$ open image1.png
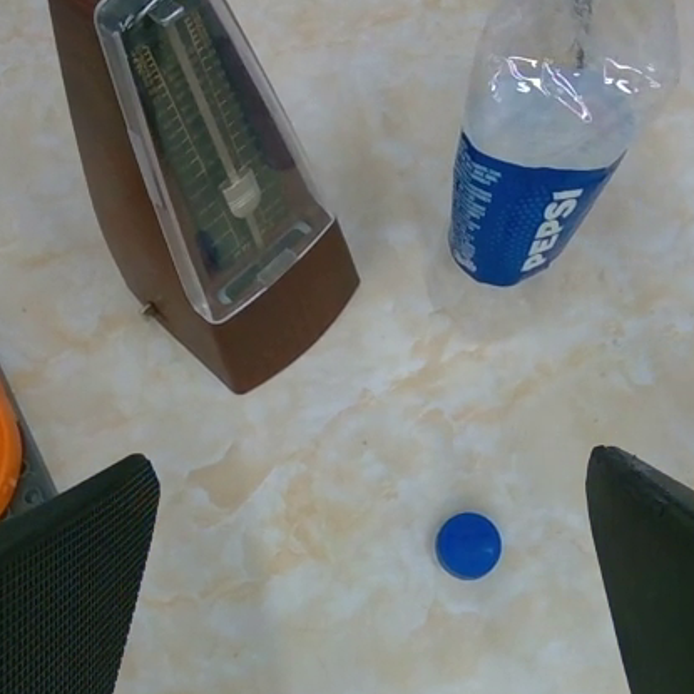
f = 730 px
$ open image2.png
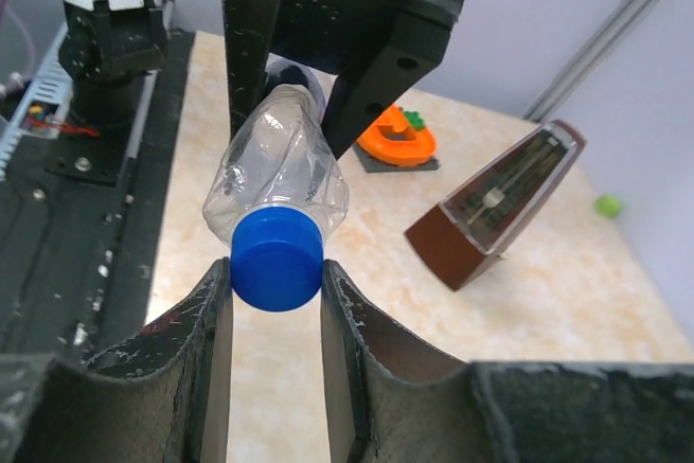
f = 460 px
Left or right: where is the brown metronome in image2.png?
right
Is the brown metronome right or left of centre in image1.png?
left
